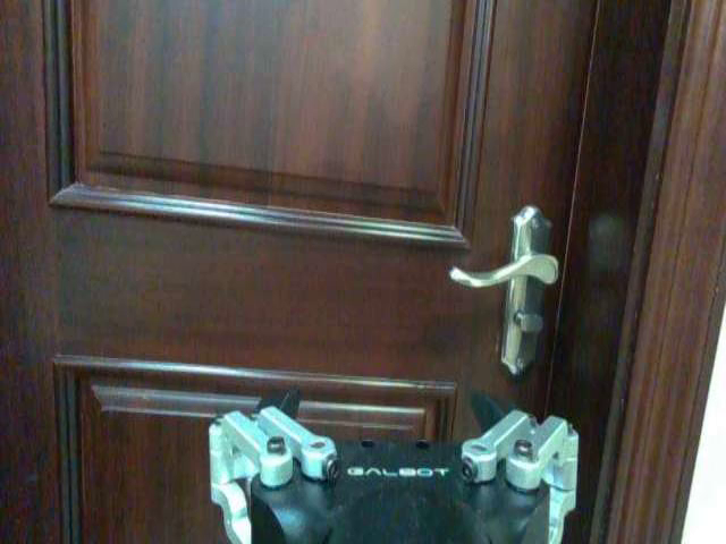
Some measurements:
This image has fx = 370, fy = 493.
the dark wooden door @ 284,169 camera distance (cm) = 39
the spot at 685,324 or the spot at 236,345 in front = spot at 685,324
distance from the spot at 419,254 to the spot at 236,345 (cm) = 22
